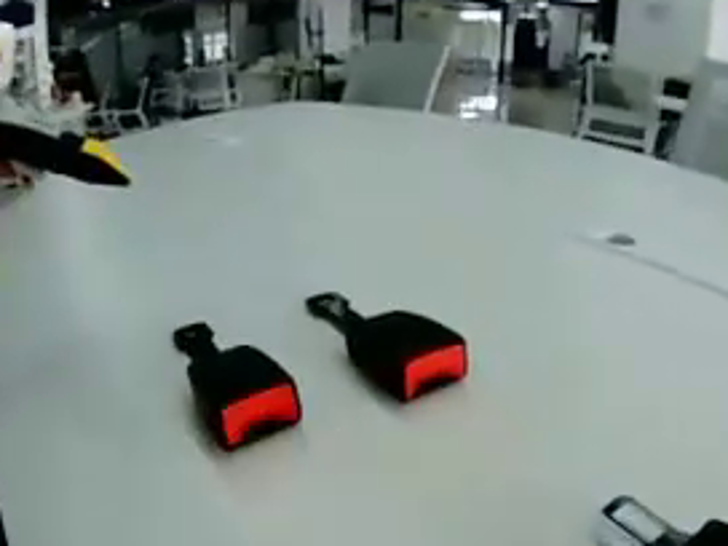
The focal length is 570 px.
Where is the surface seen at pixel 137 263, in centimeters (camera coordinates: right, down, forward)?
(-23.7, -1.9, 56.3)

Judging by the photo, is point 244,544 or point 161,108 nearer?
point 244,544

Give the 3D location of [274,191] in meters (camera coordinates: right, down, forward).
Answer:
(-0.125, -0.117, 0.784)

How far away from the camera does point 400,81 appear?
67.99 inches

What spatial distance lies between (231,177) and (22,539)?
720 millimetres

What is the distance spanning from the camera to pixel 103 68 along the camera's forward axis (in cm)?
610.5

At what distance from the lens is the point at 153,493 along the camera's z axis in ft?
0.842

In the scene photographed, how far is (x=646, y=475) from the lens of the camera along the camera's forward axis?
0.818 feet

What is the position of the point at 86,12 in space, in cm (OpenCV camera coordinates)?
(-341.8, -337.5, 585.4)

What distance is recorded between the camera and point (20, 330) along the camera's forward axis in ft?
1.458

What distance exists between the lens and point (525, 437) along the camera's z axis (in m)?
0.284

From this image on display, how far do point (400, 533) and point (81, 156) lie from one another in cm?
31.5

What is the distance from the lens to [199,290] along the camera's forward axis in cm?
48.6

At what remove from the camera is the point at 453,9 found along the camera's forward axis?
635.1 cm

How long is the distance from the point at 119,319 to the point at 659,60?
526.0cm

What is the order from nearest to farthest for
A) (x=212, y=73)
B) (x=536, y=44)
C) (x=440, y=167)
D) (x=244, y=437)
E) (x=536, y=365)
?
(x=244, y=437) < (x=536, y=365) < (x=440, y=167) < (x=212, y=73) < (x=536, y=44)

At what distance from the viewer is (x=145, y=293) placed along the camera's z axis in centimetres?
48.9

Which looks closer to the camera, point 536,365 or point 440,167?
point 536,365

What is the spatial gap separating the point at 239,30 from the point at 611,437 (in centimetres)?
729.0

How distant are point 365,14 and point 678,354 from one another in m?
6.909

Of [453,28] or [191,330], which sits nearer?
[191,330]

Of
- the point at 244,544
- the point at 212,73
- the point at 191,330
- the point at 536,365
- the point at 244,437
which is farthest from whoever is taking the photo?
the point at 212,73

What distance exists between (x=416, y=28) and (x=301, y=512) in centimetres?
684.1
